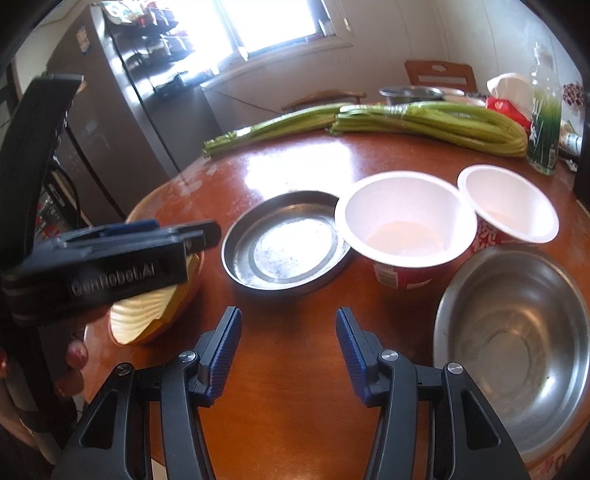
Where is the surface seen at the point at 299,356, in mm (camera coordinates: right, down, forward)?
(6, 75, 153)

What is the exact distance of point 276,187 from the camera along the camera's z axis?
332 millimetres

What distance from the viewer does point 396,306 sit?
155mm

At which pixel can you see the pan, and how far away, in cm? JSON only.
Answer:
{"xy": [284, 243], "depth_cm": 23.8}

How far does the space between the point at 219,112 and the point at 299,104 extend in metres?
0.499

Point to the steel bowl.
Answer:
(516, 332)

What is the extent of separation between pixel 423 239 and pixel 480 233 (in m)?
0.058

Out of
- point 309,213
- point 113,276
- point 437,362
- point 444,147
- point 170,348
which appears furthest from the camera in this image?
point 444,147

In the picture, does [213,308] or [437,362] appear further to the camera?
[213,308]

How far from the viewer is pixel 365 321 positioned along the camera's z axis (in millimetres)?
156

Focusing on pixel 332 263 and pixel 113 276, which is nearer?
pixel 113 276

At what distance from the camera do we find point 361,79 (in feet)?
3.174

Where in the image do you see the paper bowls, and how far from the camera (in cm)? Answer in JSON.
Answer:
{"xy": [406, 218], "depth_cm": 19.3}

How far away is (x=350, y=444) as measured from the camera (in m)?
0.099

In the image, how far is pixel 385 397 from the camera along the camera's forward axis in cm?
6.2

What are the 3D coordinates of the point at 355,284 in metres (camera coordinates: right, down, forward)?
(0.053, 0.026, 0.180)

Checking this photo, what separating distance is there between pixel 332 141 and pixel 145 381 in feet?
1.468

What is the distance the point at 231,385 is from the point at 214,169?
47.1cm

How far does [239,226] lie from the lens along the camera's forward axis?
25.6 centimetres

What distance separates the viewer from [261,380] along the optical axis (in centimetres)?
14.7
